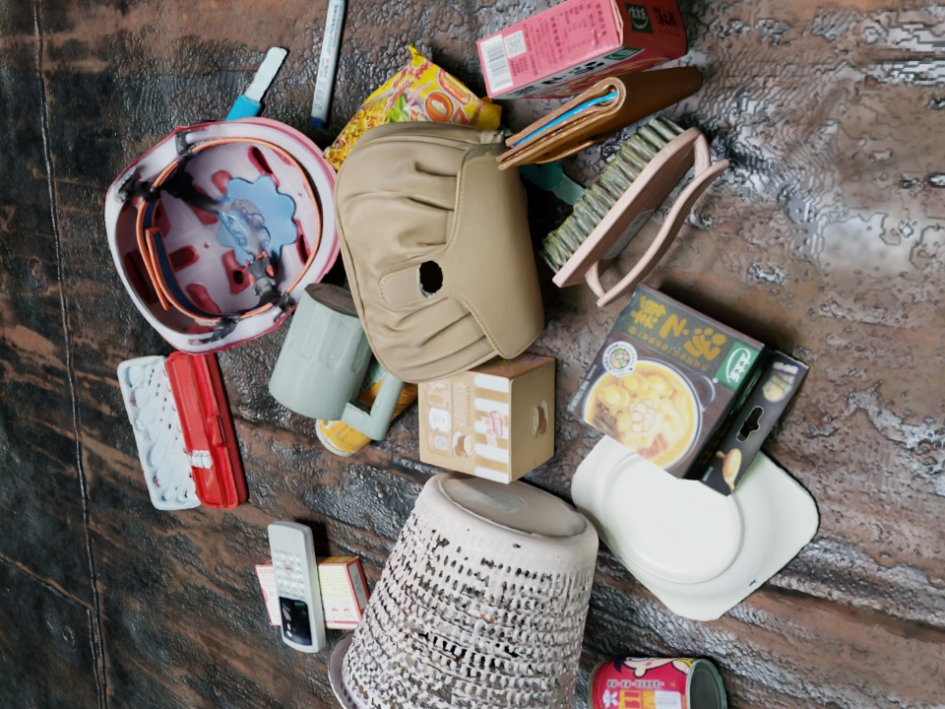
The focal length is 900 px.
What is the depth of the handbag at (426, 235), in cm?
70.1
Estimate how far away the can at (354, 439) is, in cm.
88.6
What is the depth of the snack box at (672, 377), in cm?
66.9
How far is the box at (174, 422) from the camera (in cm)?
112.1
